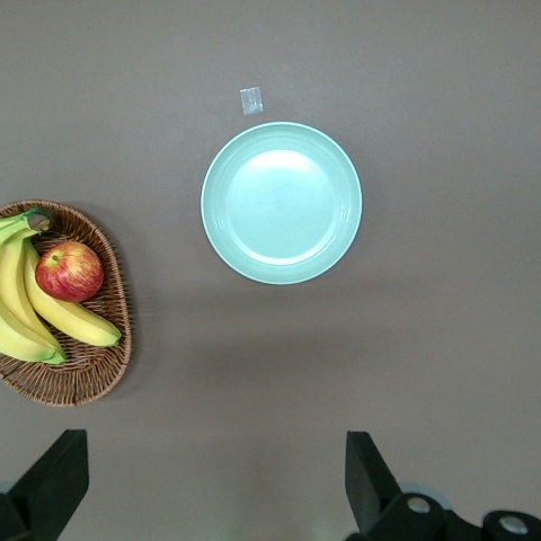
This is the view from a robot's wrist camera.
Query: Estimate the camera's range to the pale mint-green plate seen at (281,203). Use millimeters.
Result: 552 millimeters
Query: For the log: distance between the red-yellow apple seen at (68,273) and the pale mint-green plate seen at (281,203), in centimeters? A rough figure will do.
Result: 27 centimeters
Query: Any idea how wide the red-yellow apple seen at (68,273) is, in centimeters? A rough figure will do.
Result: 8 centimeters
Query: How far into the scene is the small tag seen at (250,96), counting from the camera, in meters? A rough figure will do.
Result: 0.53 meters
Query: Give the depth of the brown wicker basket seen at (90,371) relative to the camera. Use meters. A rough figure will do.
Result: 0.60 meters
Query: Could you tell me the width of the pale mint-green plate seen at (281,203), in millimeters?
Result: 197 millimeters
